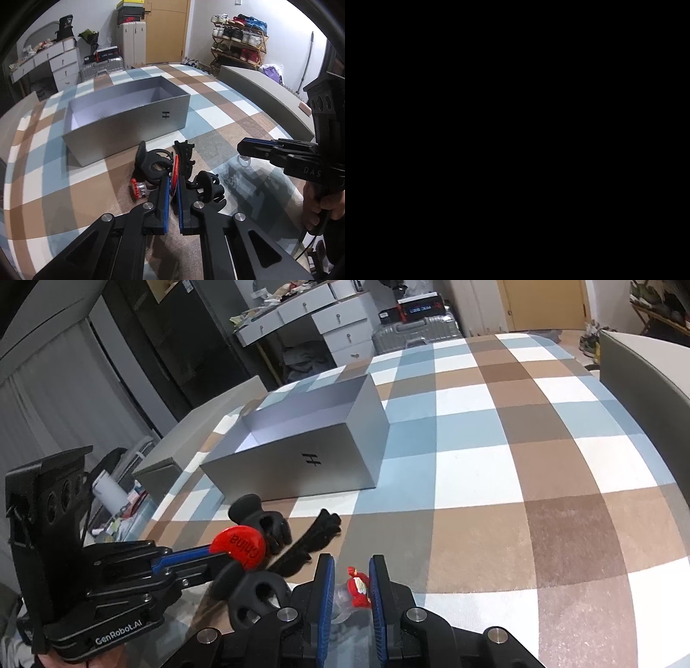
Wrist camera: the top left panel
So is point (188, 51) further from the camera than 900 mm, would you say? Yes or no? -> Yes
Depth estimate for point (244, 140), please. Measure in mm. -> 142 mm
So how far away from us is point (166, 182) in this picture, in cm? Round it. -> 11 cm
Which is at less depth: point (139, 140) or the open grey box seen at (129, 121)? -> The open grey box seen at (129, 121)
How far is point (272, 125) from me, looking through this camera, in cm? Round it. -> 27 cm
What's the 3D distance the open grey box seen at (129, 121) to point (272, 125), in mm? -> 333 mm
